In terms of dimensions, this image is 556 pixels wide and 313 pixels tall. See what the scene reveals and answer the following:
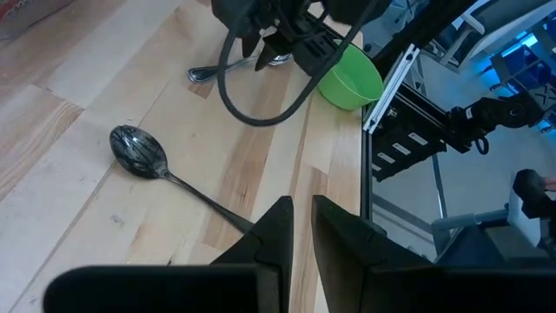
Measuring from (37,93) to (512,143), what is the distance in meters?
4.556

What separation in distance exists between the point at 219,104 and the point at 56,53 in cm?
15.8

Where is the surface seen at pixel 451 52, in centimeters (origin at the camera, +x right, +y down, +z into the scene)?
(131.4, -81.7, 213.4)

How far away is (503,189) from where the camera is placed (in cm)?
274.0

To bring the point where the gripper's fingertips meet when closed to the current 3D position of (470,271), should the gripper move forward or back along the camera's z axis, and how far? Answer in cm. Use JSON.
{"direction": "back", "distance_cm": 7.4}

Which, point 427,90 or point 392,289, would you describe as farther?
point 427,90

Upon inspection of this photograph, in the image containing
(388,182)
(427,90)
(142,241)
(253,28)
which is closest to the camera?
(142,241)

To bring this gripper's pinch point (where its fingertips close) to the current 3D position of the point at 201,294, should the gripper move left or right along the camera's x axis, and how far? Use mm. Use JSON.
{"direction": "left", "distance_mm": 20}

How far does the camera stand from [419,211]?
187.6 cm

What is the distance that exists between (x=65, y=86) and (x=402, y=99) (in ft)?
1.693

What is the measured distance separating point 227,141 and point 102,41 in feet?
0.541

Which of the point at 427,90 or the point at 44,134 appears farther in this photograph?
the point at 427,90

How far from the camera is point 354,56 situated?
472 mm

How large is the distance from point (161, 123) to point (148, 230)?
107 mm

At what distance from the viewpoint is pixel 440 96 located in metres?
2.931

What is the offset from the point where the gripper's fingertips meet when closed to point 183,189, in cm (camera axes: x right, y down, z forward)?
(-9.9, 0.9, 15.1)

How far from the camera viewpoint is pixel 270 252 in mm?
63

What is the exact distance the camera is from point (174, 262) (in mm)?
228

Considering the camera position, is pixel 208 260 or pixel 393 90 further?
pixel 393 90

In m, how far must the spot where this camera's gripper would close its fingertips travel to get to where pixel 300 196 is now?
0.218

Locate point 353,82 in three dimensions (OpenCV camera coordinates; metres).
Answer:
(0.125, -0.131, 0.479)

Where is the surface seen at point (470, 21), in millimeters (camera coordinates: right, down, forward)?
(1341, -970, 1956)

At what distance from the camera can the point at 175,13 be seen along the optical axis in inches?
14.28

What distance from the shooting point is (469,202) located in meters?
2.289

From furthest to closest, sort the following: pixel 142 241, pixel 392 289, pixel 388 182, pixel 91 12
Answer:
pixel 388 182, pixel 91 12, pixel 142 241, pixel 392 289

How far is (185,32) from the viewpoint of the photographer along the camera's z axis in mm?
357

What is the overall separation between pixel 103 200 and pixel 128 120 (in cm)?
8.1
